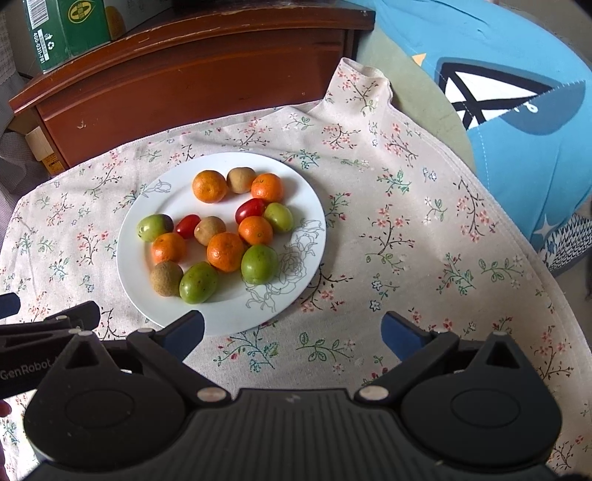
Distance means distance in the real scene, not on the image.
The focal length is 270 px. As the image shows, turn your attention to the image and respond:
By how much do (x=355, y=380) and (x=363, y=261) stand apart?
0.10 m

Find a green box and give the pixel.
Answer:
(62, 29)

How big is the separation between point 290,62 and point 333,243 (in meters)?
0.24

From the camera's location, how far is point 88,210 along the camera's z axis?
279 millimetres

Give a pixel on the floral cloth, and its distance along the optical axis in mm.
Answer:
(407, 221), 273 mm

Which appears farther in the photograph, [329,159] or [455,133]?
[329,159]

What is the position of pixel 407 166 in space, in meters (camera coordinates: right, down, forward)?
(0.128, -0.092, 0.278)

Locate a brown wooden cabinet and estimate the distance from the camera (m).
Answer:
[184,74], 0.272 m

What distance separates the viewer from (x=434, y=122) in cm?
21.8

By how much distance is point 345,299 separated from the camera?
0.22 m

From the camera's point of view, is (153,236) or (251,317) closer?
(251,317)

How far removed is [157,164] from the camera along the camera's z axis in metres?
0.31

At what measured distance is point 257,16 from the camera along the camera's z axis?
0.725 ft

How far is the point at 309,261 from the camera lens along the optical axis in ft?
0.76

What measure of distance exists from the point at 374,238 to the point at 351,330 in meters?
0.10

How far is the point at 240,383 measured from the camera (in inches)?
7.52

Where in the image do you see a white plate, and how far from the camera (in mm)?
[310,207], 262 mm

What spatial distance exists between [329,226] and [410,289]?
0.10 meters

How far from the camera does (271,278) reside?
0.22 meters

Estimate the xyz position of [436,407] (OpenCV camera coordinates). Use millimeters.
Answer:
(32, 35, 48)
